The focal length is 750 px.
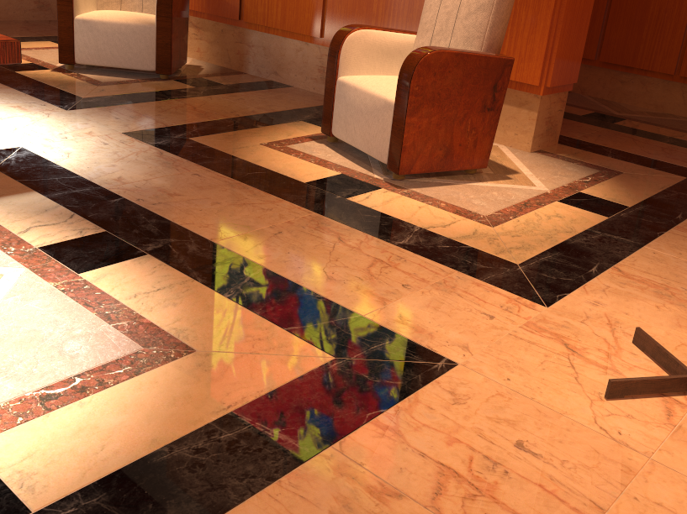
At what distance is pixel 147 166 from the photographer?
318 centimetres

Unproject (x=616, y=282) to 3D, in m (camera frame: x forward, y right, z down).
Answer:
(2.53, 0.93, 0.09)

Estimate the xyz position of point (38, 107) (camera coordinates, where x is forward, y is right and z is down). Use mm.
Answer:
(3922, -1616, -795)

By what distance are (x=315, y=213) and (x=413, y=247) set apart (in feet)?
1.43

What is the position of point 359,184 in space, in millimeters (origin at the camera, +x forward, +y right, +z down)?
(3250, 70, -319)

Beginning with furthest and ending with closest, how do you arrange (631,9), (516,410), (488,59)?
1. (631,9)
2. (488,59)
3. (516,410)

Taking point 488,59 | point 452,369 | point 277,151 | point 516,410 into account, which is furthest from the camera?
point 277,151

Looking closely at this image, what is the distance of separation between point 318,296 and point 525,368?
633 millimetres

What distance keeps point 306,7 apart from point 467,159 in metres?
1.99

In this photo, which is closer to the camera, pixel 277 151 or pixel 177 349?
pixel 177 349

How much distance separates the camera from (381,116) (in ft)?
11.0

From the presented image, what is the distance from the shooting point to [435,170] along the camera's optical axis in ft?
11.1

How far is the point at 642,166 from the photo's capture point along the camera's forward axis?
4031 mm

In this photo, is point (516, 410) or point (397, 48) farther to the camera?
point (397, 48)

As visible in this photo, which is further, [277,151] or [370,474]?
[277,151]

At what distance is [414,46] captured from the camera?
12.4 ft

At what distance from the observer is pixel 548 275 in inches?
99.9

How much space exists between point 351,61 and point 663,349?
2.19m

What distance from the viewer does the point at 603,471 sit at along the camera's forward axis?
1.60 m

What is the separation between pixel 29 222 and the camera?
8.25ft

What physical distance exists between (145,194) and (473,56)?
1527mm

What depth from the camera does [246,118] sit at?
414 centimetres

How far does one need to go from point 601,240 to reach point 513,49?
1.48 m
